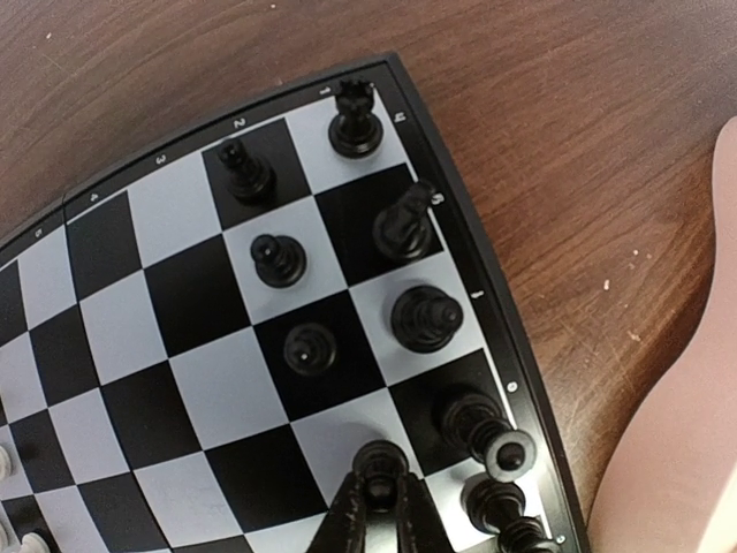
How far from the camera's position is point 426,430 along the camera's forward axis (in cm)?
11.2

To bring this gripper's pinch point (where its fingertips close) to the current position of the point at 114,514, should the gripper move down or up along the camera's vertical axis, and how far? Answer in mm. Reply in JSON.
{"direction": "down", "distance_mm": 31}

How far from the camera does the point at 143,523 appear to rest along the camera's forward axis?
0.104 metres

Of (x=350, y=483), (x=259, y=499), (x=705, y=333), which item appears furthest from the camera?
(x=705, y=333)

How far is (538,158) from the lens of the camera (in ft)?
0.458

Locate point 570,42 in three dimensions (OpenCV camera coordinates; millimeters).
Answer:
(93, -120, 148)

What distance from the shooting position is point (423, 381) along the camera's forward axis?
0.371 ft

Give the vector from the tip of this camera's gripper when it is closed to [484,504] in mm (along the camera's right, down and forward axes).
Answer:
(30, 12, 8)

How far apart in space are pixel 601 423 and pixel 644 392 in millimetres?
24

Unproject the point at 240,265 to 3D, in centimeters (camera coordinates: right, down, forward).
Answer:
(-4.3, -0.7, 11.5)

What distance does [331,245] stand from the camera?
11.7 cm

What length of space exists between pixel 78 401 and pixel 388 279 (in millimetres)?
121

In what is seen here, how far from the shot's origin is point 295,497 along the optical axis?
10.8cm

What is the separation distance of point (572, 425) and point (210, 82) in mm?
203

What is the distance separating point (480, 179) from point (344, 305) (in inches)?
2.77

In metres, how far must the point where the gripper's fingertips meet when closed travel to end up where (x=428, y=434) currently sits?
0.024

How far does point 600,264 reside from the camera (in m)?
0.136

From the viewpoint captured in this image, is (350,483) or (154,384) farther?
(154,384)

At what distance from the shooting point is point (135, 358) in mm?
111

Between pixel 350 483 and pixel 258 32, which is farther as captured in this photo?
pixel 258 32

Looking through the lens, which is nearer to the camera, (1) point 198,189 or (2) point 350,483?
(2) point 350,483

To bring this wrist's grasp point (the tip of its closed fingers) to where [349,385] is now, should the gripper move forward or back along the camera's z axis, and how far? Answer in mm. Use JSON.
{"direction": "forward", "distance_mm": 19}

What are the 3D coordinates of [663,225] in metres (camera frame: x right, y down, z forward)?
(0.126, -0.028, 0.139)

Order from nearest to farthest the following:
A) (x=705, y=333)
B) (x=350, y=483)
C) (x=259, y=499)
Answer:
1. (x=350, y=483)
2. (x=259, y=499)
3. (x=705, y=333)

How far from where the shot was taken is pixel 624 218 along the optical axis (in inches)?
5.45

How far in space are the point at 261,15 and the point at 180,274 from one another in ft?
0.413
